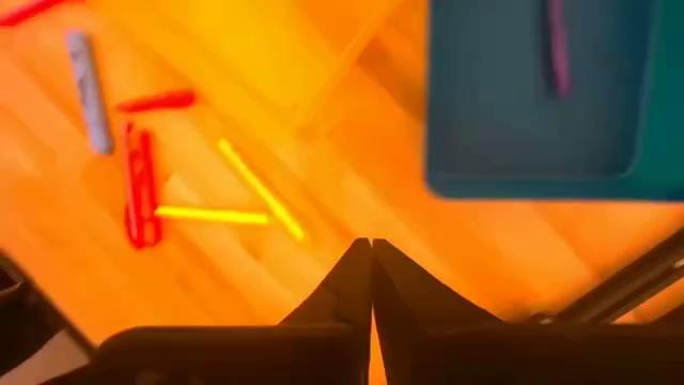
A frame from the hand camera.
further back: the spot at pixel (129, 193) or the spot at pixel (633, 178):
the spot at pixel (129, 193)
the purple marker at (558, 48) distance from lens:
273 millimeters
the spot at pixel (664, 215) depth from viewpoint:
288 millimeters
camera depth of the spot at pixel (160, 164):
360 millimeters
